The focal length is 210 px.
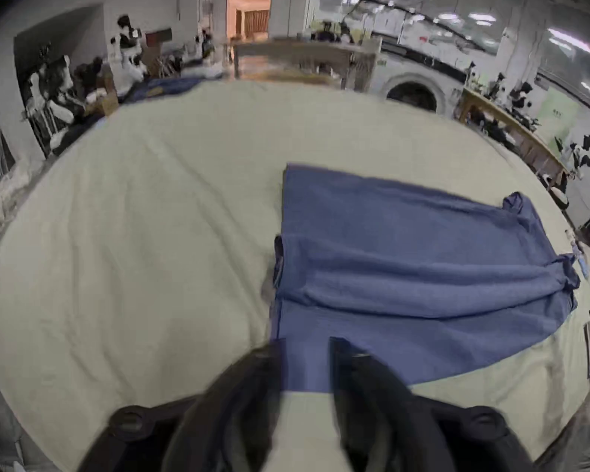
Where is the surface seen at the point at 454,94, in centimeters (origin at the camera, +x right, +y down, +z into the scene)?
(95.8, -88.8, 86.4)

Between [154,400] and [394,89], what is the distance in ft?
4.91

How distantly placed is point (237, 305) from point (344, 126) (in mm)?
420

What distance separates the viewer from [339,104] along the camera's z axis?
1.739ft

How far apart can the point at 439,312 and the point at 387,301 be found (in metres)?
0.07

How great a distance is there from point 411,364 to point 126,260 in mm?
306

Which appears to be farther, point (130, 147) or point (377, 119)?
point (377, 119)

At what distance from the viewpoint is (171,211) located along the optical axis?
23.2 centimetres

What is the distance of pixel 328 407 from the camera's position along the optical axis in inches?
5.08

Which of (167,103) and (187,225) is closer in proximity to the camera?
(187,225)

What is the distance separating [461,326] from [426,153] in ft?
1.26

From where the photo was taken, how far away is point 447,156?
41.2cm

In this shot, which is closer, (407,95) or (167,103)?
(167,103)

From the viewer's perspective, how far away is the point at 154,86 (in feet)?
1.80

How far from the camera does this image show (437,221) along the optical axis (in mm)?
259

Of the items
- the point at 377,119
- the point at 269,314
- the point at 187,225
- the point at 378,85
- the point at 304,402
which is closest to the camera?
the point at 304,402

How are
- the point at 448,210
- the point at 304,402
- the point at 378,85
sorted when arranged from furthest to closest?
1. the point at 378,85
2. the point at 448,210
3. the point at 304,402

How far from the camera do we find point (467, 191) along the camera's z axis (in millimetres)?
328

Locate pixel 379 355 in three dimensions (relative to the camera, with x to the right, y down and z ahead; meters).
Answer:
(0.072, 0.102, 0.153)

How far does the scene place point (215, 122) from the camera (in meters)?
0.39

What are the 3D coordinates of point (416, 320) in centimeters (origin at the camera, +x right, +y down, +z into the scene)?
(11.9, 8.2, 17.5)

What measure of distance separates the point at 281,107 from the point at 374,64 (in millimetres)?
885

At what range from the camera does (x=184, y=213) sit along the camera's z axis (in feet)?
0.76
